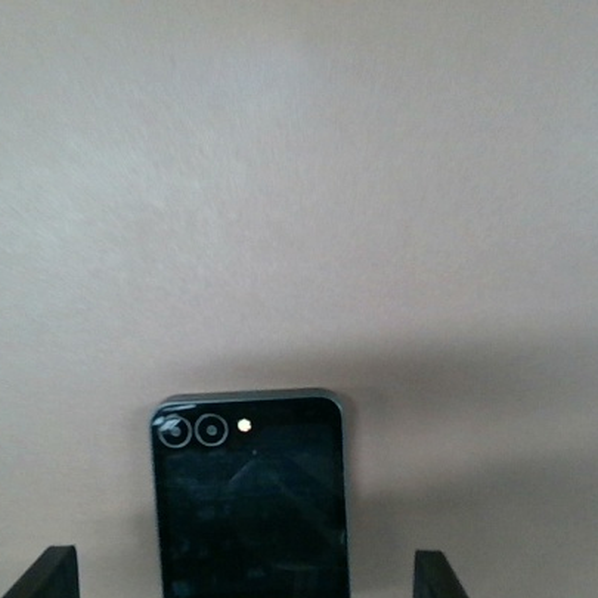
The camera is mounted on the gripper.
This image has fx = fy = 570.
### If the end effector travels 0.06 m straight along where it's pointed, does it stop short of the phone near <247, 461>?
no

